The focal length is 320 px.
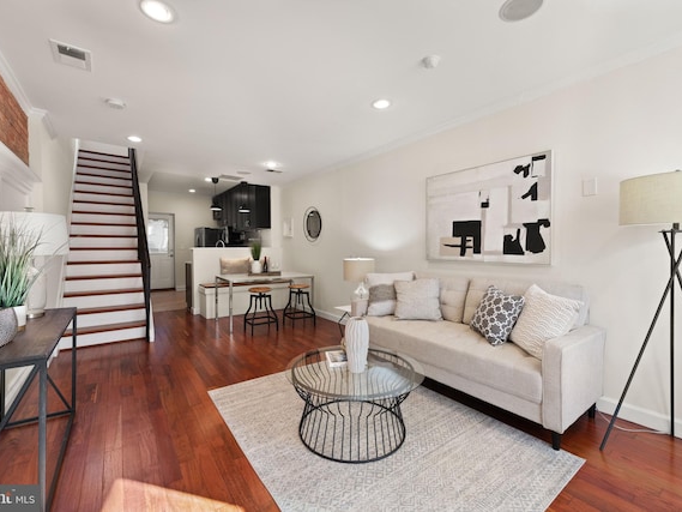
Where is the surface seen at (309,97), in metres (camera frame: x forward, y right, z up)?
(2.75, -0.27, 1.37)

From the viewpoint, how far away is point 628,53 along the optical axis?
7.04ft

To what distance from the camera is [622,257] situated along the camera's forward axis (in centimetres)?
224

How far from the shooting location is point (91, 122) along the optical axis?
3304mm

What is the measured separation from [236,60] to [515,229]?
2.60 m

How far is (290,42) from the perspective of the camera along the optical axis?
2.01 metres

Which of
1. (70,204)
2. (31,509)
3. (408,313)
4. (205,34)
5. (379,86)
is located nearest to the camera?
(31,509)

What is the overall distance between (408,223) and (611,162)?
1942 millimetres

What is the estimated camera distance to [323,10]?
1736 millimetres

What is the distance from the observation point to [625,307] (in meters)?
2.23

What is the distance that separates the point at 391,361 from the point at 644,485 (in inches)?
56.0

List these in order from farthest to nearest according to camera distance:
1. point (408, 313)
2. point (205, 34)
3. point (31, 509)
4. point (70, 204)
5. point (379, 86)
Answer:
point (70, 204) > point (408, 313) > point (379, 86) > point (205, 34) > point (31, 509)

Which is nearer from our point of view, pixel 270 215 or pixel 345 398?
pixel 345 398

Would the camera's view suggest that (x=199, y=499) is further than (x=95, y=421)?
No

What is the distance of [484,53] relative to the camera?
212cm

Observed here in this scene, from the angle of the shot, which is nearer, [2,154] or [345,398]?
[345,398]

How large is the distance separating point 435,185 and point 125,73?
2.92 metres

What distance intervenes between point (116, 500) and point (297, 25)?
8.81 feet

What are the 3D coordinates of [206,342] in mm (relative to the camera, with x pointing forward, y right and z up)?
(3988, -1689, -1087)

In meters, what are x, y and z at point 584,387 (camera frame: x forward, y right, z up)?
(2.05, 1.57, -0.85)

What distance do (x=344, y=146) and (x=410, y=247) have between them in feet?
5.11

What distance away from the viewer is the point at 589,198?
238 cm

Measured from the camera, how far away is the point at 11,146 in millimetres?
2583
